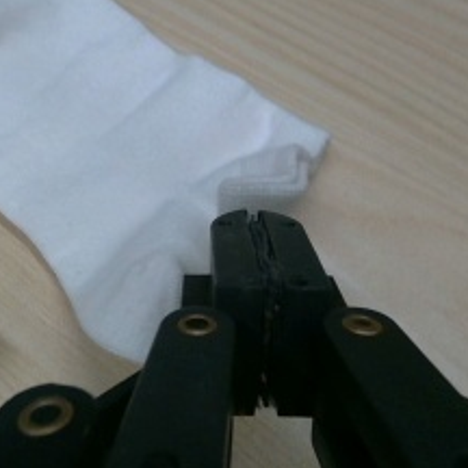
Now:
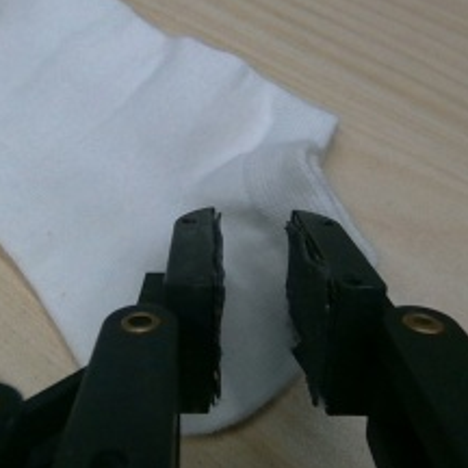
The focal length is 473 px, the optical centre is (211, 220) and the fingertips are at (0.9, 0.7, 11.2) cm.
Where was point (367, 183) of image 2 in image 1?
[328, 176]
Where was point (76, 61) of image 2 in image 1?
[93, 70]
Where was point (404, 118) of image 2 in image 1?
[362, 120]
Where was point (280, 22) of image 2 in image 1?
[257, 31]
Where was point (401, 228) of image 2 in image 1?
[355, 216]
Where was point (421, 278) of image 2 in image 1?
[370, 258]
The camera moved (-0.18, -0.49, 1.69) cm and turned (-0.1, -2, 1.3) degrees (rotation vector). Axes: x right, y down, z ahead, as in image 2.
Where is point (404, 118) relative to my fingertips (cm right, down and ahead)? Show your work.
Match in image 1: (362, 120)
Lens distortion: small
Without the rotation = (362, 120) rotated by (0.1, 2, -1.3) degrees = (378, 114)
Parallax in x = 378 - 404 = -26 px
Pixels from centre = 378 - 211 = 167 px
Depth = (focal length * move right - pixels from centre * move ahead) / parallax = (473 * (-0.18) - 167 * 1.69) / (-26) = (-85.14 - 282.23) / (-26) = -367.37 / (-26) = 14.1 cm
Right of the camera = (x - centre x) * depth / focal length = (404 - 211) * 14.1 / 473 = 5.8 cm
Down from the camera = (y - centre y) * depth / focal length = (118 - 220) * 14.1 / 473 = -3.0 cm
From the fingertips = (right, down, depth) - fingertips = (5.8, -3.0, 14.1) - (0.9, 0.7, 11.2) = (4.9, -3.7, 2.9) cm
Would the fingertips close on that exact spot? no
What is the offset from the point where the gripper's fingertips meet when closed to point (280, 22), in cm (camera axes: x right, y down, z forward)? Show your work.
Match in image 1: (257, 31)
Lens distortion: small
Without the rotation = (257, 31) rotated by (0.1, 2, -1.3) degrees = (269, 28)
Parallax in x = 269 - 280 = -11 px
Pixels from centre = 269 - 211 = 58 px
Depth = (focal length * move right - pixels from centre * move ahead) / parallax = (473 * (-0.18) - 58 * 1.69) / (-11) = (-85.14 - 98.02) / (-11) = -183.16 / (-11) = 16.7 cm
Right of the camera = (x - centre x) * depth / focal length = (280 - 211) * 16.7 / 473 = 2.4 cm
Down from the camera = (y - centre y) * depth / focal length = (22 - 220) * 16.7 / 473 = -7.0 cm
From the fingertips = (right, down, depth) - fingertips = (2.4, -7.0, 16.7) - (0.9, 0.7, 11.2) = (1.5, -7.7, 5.5) cm
Would the fingertips close on that exact spot? no
